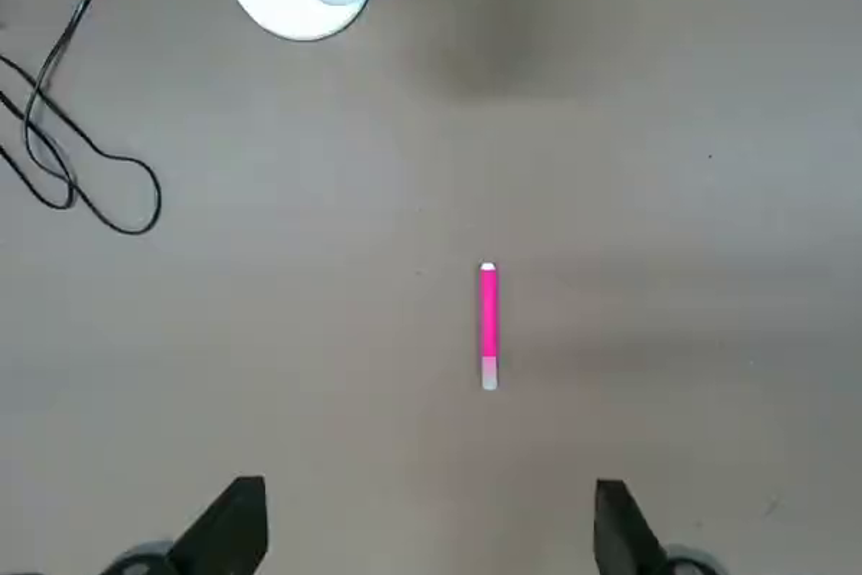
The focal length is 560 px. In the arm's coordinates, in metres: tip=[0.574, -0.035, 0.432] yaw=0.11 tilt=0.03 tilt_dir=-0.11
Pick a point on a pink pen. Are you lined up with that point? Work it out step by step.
Pink pen: pixel (487, 324)
Spot straight below the gripper: (451, 300)
Offset right in the image ≈ 0.038 m
Offset up in the image ≈ -0.026 m
Image right, in the arm's axes = (cos(yaw), sin(yaw)) = (cos(0.11), sin(0.11)) = (0.994, 0.110)
Image up, in the arm's axes = (-sin(yaw), cos(yaw)) = (-0.110, 0.994)
Move = offset right × image right + offset up × image up = 0.038 × (0.994, 0.110) + (-0.026) × (-0.110, 0.994) = (0.041, -0.022) m
New position = tip + move = (0.574, -0.035) + (0.041, -0.022) = (0.615, -0.057) m
Distance to move = √(0.041² + (-0.022)²) = 0.047 m
Lined up (within 0.02 m)? 0.047 ≥ 0.02, so no
